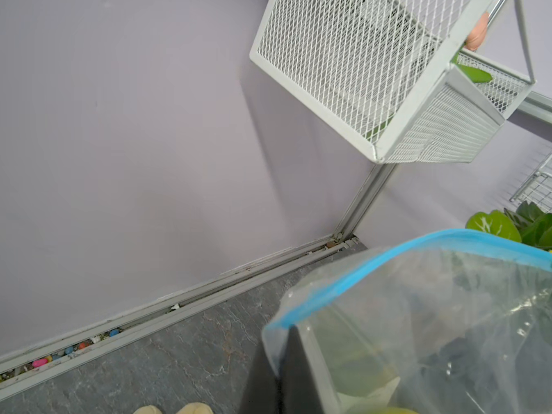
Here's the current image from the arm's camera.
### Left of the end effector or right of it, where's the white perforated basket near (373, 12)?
right

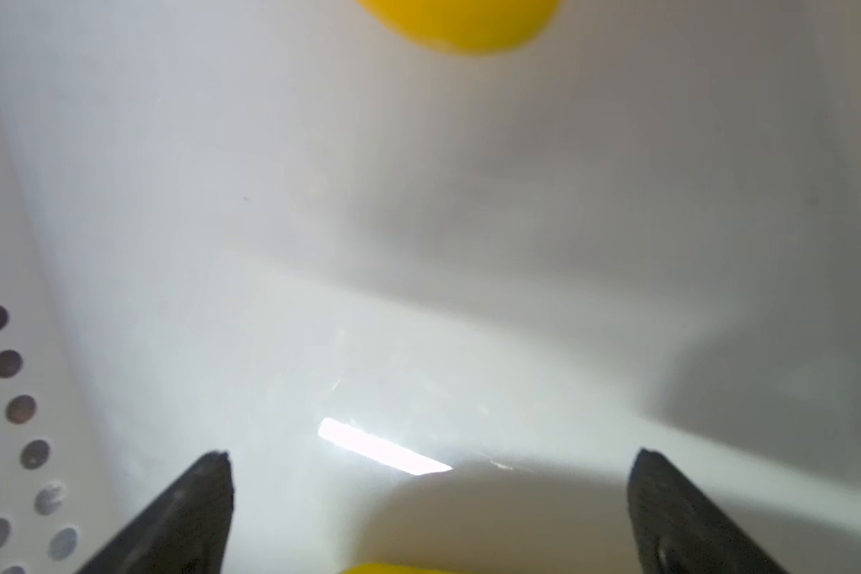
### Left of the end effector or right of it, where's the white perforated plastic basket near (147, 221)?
left

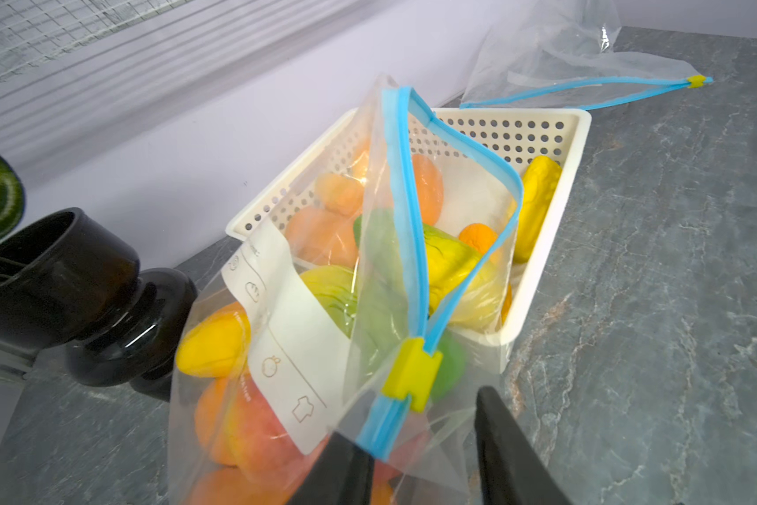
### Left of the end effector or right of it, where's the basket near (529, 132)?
right

